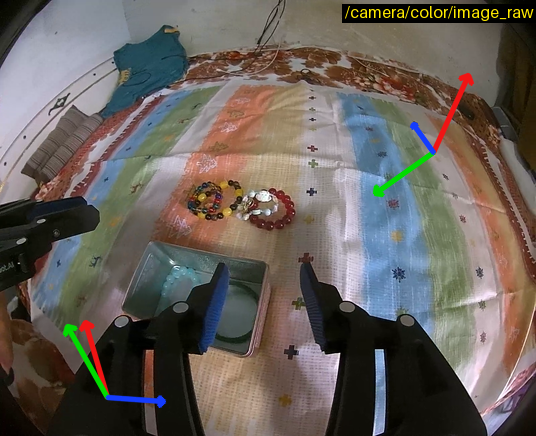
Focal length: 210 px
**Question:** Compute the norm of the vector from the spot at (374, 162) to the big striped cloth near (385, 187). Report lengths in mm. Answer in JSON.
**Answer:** {"value_mm": 60}

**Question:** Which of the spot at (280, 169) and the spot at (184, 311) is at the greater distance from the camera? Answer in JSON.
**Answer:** {"value": "spot at (280, 169)"}

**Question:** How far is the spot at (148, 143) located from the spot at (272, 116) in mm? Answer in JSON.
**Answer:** {"value_mm": 314}

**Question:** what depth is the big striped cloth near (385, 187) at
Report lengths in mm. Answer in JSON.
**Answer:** {"value_mm": 312}

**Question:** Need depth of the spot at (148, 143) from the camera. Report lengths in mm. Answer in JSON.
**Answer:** {"value_mm": 429}

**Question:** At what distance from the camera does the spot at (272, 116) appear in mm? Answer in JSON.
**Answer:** {"value_mm": 450}

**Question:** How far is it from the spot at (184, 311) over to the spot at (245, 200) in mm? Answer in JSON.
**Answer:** {"value_mm": 249}

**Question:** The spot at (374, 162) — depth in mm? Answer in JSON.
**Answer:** {"value_mm": 342}

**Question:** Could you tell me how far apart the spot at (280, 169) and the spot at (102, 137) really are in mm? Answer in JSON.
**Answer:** {"value_mm": 661}

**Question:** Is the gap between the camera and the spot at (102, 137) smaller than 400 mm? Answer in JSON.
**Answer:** {"value": false}

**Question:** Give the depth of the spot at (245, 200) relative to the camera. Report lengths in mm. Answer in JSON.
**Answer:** {"value_mm": 309}

